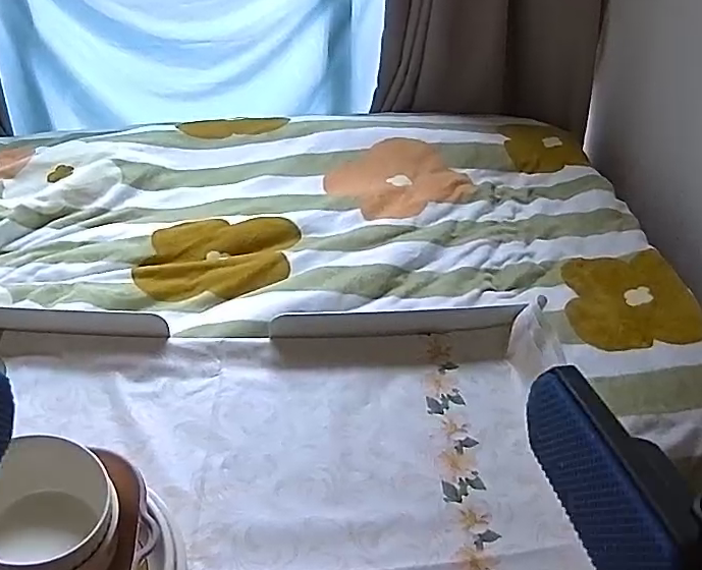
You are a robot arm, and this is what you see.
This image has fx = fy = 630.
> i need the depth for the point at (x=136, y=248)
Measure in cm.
107.4 cm
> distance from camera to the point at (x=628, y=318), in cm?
94.0 cm
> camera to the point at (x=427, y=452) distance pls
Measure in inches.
21.1 in
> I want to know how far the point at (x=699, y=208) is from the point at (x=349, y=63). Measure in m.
1.061 m
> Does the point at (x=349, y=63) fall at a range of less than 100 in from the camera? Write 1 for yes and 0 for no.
1
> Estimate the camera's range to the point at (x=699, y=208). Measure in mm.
1139 mm
